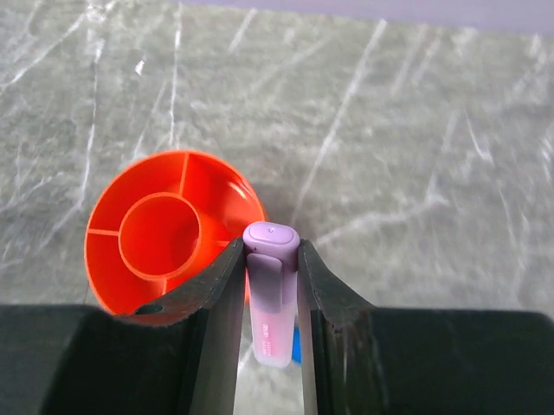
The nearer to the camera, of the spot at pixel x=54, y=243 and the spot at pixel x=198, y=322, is the spot at pixel x=198, y=322.
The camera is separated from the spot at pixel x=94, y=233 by 28.0cm.
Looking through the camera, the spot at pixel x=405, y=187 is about 35.0cm away.
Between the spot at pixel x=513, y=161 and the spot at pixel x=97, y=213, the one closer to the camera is the spot at pixel x=97, y=213.
